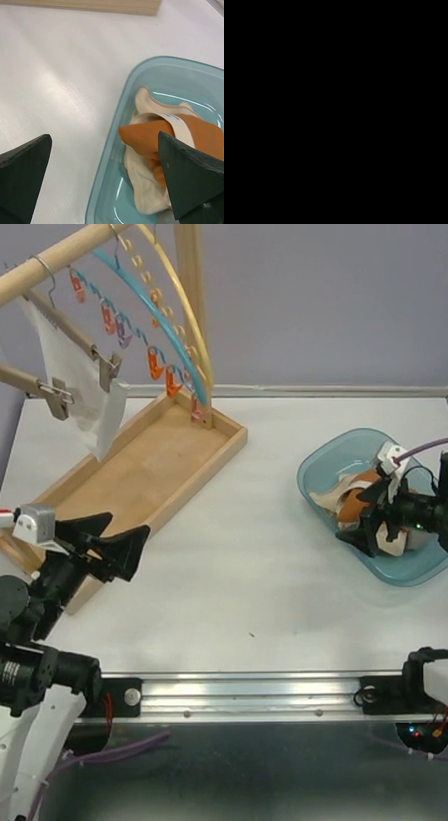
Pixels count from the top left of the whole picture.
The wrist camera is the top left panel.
1. closest to cam between the surface at <99, 80> and the teal tub near <114, 121>?
1: the surface at <99, 80>
2: the teal tub near <114, 121>
2: the teal tub near <114, 121>
2. Of the surface at <120, 33> and the surface at <38, 174>, which is a longer way from the camera?
1: the surface at <38, 174>
2: the surface at <120, 33>
2: the surface at <120, 33>
3. Let me know the depth of the surface at <116, 138>.
1: 32 centimeters
2: 21 centimeters
1: 32 centimeters
4. whether the surface at <2, 176> is farther from the viewer than the surface at <209, 88>
1: No
2: Yes
1: No
5. Check whether the distance from the camera to the surface at <86, 164> is below 22 centimeters.
1: Yes
2: No
2: No
6. what is distance between the teal tub near <114, 121> and the surface at <2, 176>
1: 24 centimeters
2: 11 centimeters
1: 24 centimeters
